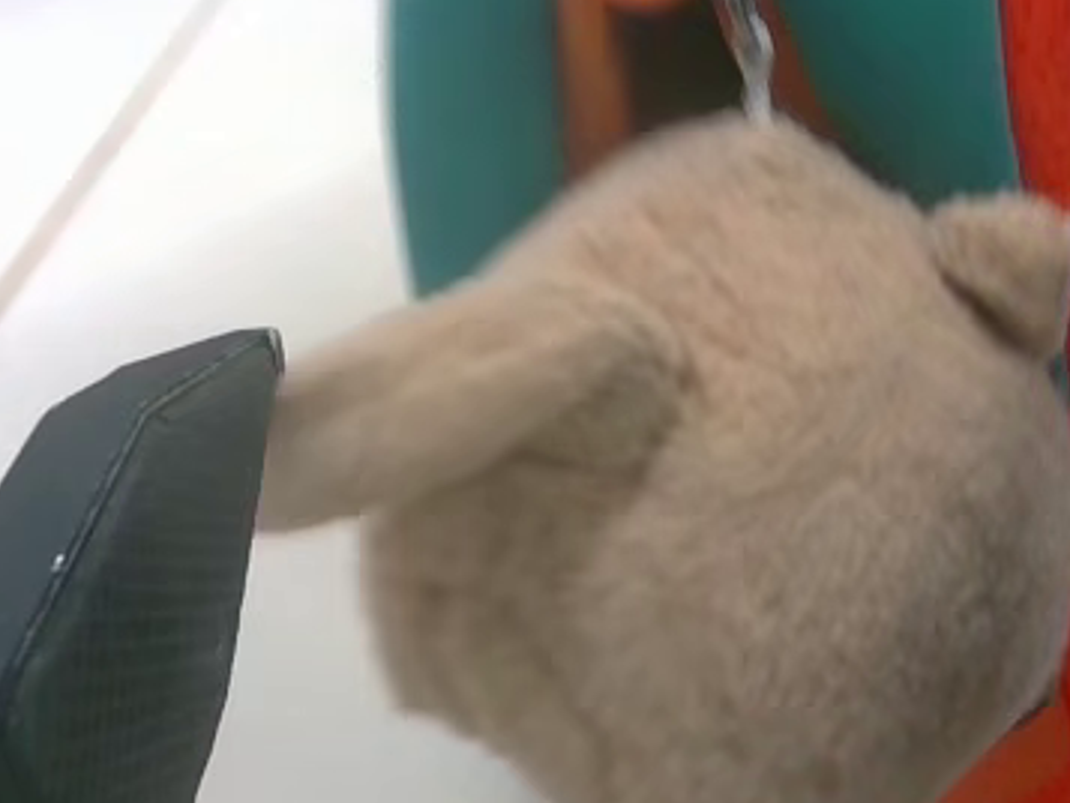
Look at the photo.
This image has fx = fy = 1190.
Prompt: In this image, is the small tan teddy bear narrower than 16 centimetres?
Response: yes

Prompt: How far is the small tan teddy bear from where the picture was taken? I need it in centimetres.
Response: 10.0 centimetres

